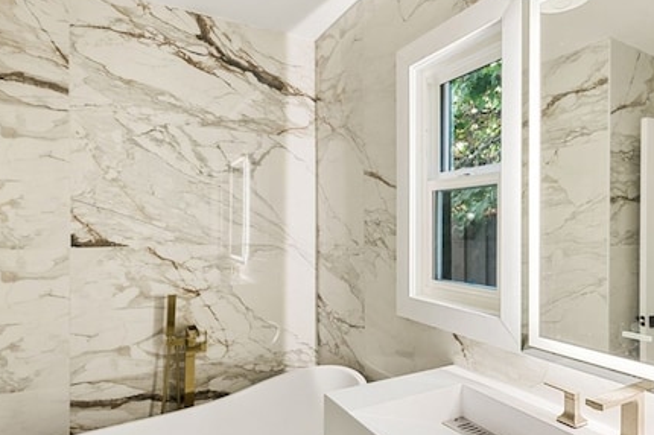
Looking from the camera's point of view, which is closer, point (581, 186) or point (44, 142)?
point (581, 186)

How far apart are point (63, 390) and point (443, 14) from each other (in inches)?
89.9

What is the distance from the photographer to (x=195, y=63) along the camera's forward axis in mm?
2401

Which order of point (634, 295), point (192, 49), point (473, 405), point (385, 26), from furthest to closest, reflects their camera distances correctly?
point (192, 49), point (385, 26), point (473, 405), point (634, 295)

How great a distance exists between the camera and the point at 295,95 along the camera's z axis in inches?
103

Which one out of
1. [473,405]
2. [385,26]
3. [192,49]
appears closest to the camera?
[473,405]

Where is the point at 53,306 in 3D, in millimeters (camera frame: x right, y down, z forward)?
(-1237, 409, 2099)

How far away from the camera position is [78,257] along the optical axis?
215 centimetres

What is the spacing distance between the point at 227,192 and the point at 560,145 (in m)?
1.72

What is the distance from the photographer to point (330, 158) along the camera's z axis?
7.96ft

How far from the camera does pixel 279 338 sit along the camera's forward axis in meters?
2.50

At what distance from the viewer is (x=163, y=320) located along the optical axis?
2276mm

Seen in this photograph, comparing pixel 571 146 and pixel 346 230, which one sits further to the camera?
pixel 346 230

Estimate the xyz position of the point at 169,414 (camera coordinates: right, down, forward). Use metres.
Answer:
(-0.71, 0.90, 2.05)

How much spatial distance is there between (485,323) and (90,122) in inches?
77.7

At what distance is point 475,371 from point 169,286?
1.56 metres

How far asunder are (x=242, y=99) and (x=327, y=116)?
472 mm

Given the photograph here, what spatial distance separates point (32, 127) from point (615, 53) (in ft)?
7.43

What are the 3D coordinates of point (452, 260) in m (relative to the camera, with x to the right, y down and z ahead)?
(0.46, 0.16, 1.60)

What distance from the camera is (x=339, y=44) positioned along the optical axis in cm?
238

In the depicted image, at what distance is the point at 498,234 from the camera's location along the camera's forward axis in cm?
136

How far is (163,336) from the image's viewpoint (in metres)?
2.27

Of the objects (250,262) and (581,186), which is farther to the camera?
(250,262)
